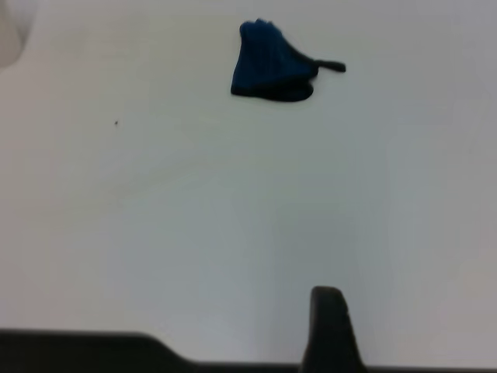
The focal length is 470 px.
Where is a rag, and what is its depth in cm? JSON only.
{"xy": [267, 62], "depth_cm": 62.3}
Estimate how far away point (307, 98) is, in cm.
60.4
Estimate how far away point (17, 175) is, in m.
0.554
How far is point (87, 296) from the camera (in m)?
0.486
